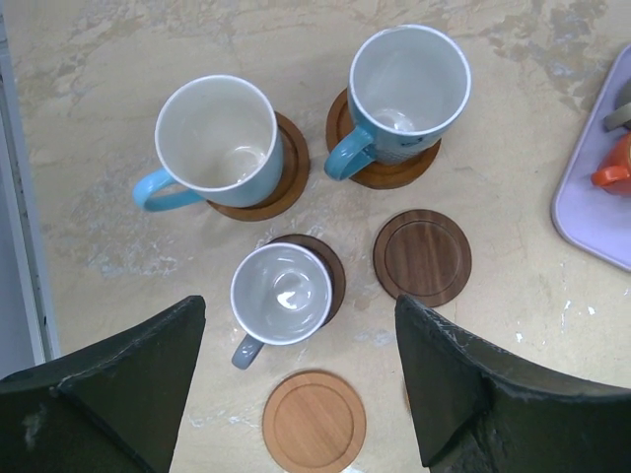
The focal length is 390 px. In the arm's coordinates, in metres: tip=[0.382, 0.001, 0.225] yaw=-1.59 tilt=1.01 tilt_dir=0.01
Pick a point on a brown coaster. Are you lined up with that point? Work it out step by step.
Brown coaster: at (421, 251)
Spot straight below the gripper: (315, 307)
Gap right in the picture ≈ 0.094 m
Gap up in the picture ≈ 0.051 m
Picture right, in the arm's axes = (cos(yaw), sin(yaw)) = (cos(-1.59), sin(-1.59)) = (-0.019, -1.000)
Picture up, in the arm's axes = (-sin(yaw), cos(yaw)) = (1.000, -0.019)
Move = gap right · picture right + gap up · picture up = 0.094 · (-0.019, -1.000) + 0.051 · (1.000, -0.019) = (0.049, -0.095) m
New position = tip + move = (0.382, 0.001) + (0.049, -0.095) = (0.431, -0.094) m
Length of the move = √(0.049² + (-0.095)²) = 0.107 m
Lined up (within 0.02 m)? 0.107 ≥ 0.02, so no
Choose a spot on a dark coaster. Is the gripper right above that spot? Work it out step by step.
Dark coaster: at (292, 184)
Spot straight below the gripper: (315, 307)
Gap right in the picture ≈ -0.024 m
Gap up in the picture ≈ 0.113 m
Picture right, in the arm's axes = (cos(yaw), sin(yaw)) = (cos(-1.59), sin(-1.59)) = (-0.019, -1.000)
Picture up, in the arm's axes = (-sin(yaw), cos(yaw)) = (1.000, -0.019)
Move = gap right · picture right + gap up · picture up = -0.024 · (-0.019, -1.000) + 0.113 · (1.000, -0.019) = (0.113, 0.022) m
New position = tip + move = (0.382, 0.001) + (0.113, 0.022) = (0.495, 0.023) m
Length of the move = √(0.113² + 0.022²) = 0.115 m
Lined up (within 0.02 m)? 0.115 ≥ 0.02, so no
